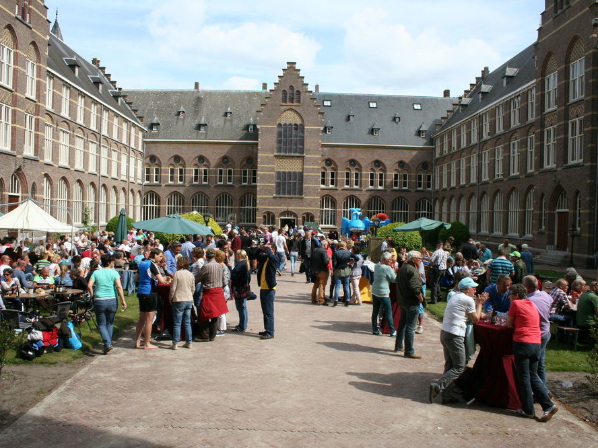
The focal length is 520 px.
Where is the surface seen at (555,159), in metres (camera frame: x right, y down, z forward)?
(14.28, -3.58, 29.20)

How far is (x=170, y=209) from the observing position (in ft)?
171

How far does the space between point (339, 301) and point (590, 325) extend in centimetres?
705

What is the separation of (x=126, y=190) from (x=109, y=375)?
40022 millimetres

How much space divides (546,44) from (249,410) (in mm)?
30745

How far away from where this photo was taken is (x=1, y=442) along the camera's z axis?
5736mm

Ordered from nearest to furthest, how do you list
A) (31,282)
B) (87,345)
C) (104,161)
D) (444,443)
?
(444,443) → (87,345) → (31,282) → (104,161)

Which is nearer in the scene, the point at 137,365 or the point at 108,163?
the point at 137,365

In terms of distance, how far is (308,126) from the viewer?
4850 centimetres

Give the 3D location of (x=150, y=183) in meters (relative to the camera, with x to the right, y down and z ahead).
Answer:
(-14.86, -4.01, 51.57)

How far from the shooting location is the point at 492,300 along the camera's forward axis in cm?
965

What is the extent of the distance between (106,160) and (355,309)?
1247 inches

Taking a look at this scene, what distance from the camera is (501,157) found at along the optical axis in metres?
37.0

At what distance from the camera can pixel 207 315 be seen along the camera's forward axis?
10.4 m

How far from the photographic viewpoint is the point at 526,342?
6.95m

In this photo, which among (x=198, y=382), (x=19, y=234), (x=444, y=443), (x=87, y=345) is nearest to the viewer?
(x=444, y=443)

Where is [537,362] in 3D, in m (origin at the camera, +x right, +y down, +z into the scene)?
(3.24, 1.88, 7.13)

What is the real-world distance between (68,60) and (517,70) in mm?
31940

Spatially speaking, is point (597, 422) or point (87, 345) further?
point (87, 345)

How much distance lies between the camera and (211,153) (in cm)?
5156

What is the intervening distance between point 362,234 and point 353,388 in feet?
94.9

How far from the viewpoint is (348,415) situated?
22.3ft

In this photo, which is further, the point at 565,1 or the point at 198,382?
the point at 565,1
